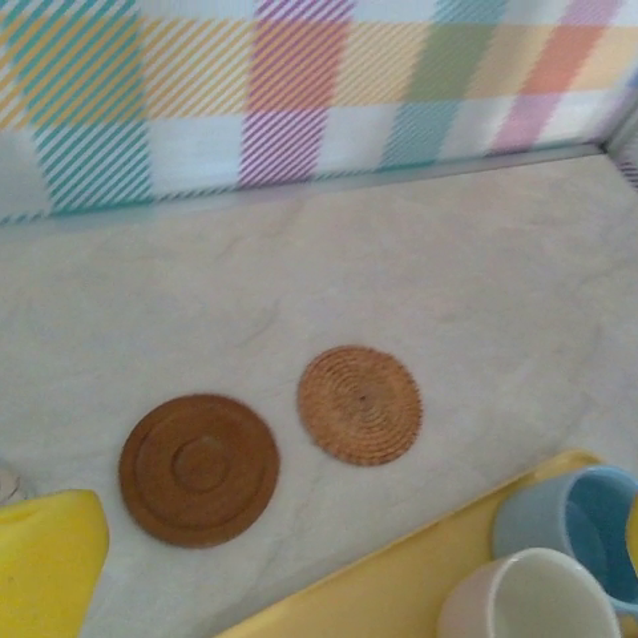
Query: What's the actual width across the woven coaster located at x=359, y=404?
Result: 10.6 cm
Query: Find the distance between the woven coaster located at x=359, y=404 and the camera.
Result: 43.4 cm
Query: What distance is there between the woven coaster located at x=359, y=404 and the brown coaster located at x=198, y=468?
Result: 13.6 cm
